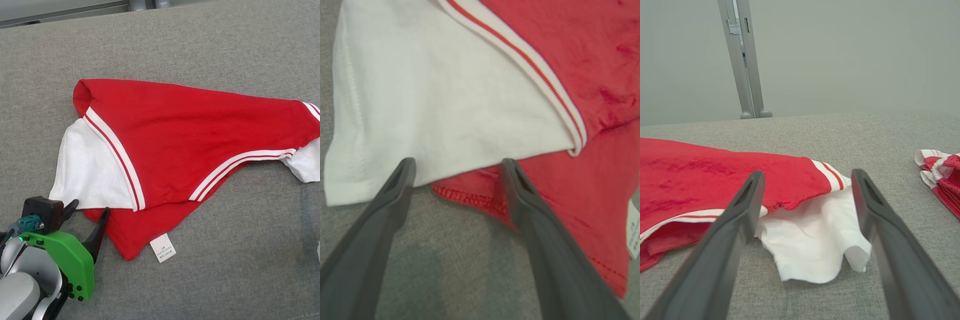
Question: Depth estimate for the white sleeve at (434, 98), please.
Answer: approx. 12.1 cm

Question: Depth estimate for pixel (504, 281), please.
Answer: approx. 10.6 cm

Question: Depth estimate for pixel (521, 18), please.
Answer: approx. 15.6 cm

